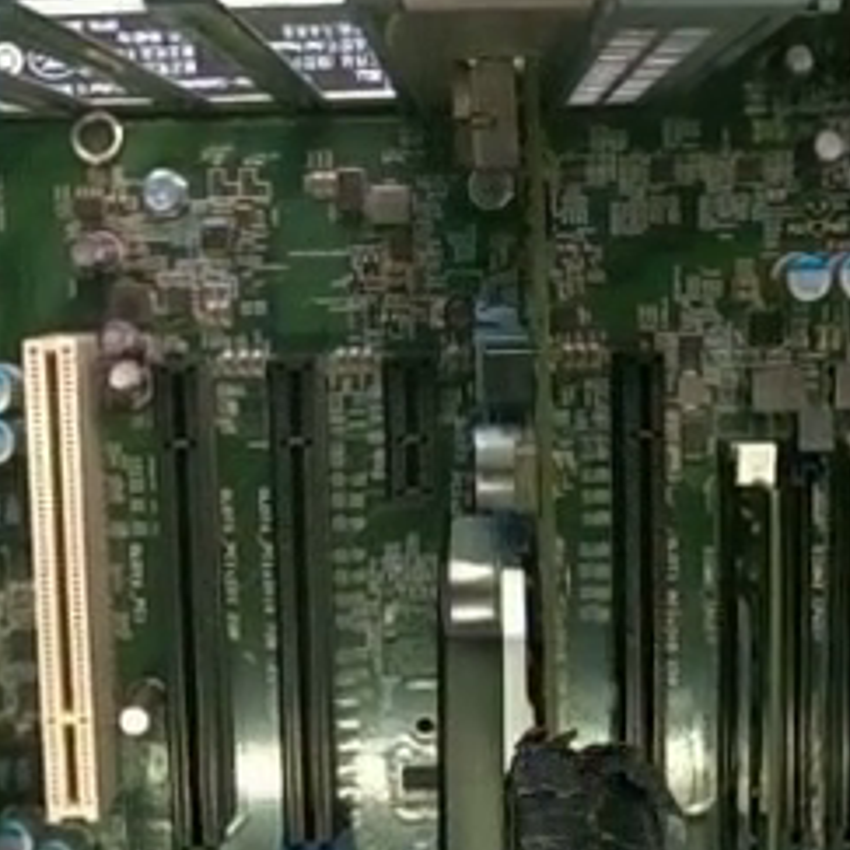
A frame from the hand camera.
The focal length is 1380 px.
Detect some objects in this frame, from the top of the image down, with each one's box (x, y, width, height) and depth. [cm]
1. beige PCI slot: [21, 336, 94, 486], 23.7 cm
2. black memory slot: [609, 353, 59, 410], 24.9 cm
3. black memory slot: [381, 353, 60, 147], 24.7 cm
4. black memory slot: [266, 357, 77, 490], 24.6 cm
5. black memory slot: [154, 367, 84, 483], 25.2 cm

